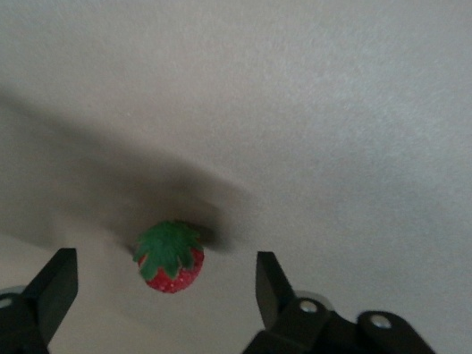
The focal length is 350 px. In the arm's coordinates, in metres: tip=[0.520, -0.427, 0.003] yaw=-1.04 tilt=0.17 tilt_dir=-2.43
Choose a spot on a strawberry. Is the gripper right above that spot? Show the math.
Strawberry: pixel (169, 255)
Spot straight below the gripper: (167, 274)
Error right in the picture ≈ 0.003 m
Error up in the picture ≈ 0.018 m
Picture right, in the arm's axes = (cos(yaw), sin(yaw)) = (cos(-1.04), sin(-1.04)) = (0.506, -0.862)
Picture up, in the arm's axes = (-sin(yaw), cos(yaw)) = (0.862, 0.506)
Move = error right · picture right + error up · picture up = 0.003 · (0.506, -0.862) + 0.018 · (0.862, 0.506) = (0.017, 0.007) m
Goal = tip + move = (0.520, -0.427) + (0.017, 0.007) = (0.537, -0.420) m
Length of the move = √(0.017² + 0.007²) = 0.018 m
Lined up (within 0.02 m)? 0.018 < 0.02, so yes
